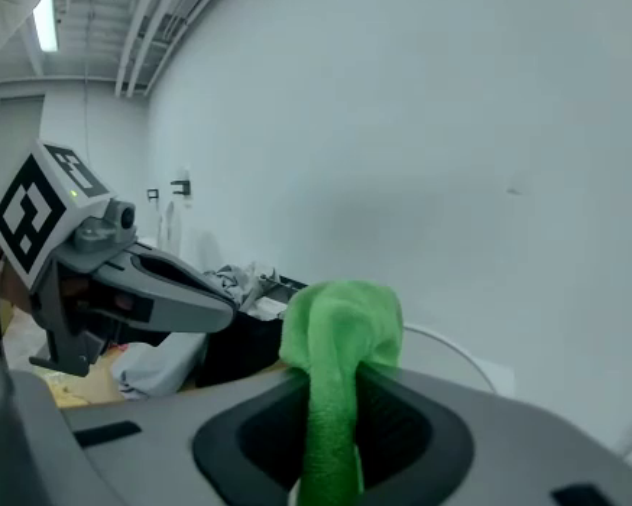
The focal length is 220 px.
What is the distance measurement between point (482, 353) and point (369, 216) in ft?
1.454

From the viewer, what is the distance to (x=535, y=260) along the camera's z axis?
1.013ft

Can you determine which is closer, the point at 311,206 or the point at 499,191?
the point at 499,191

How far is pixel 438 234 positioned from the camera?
44.3 centimetres

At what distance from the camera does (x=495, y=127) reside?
0.325 m

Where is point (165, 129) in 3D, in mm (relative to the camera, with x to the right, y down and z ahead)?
(-1581, -1275, 1885)

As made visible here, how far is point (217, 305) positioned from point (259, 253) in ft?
2.506

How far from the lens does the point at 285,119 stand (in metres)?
0.714

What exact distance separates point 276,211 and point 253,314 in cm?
38.7

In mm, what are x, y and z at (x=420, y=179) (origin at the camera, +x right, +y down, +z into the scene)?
(237, -170, 454)

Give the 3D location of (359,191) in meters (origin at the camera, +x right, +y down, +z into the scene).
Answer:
(0.115, -0.166, 0.566)

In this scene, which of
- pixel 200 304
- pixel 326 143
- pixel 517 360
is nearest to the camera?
pixel 200 304

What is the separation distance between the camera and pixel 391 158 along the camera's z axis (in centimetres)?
49.4

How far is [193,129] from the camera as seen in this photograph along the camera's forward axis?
1.323 metres

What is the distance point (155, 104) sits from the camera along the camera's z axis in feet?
7.321

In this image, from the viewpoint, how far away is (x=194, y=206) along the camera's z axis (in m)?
1.350

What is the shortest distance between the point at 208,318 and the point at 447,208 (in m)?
0.478

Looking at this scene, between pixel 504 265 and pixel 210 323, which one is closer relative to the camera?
pixel 210 323

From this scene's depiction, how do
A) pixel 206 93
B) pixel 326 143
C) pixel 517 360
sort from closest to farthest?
pixel 517 360 → pixel 326 143 → pixel 206 93

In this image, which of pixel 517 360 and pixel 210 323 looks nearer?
pixel 210 323

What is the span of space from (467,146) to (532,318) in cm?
39.2

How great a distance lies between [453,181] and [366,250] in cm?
27.7

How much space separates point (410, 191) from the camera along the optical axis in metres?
0.475
